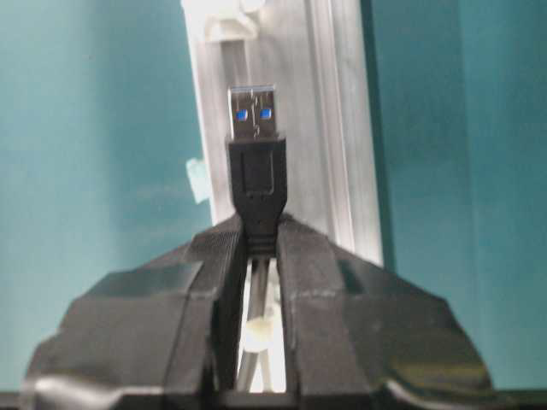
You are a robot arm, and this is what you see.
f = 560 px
### Point (516, 288) and point (360, 101): which of them is farther from the lens?
Options: point (360, 101) | point (516, 288)
point (516, 288)

### Point (512, 317) and point (273, 82): which of them is farther from the lens?
Options: point (273, 82) | point (512, 317)
point (512, 317)

### Measure how far point (516, 288) and point (273, 82) are from each other.
Options: 8 centimetres | 13 centimetres
13 centimetres

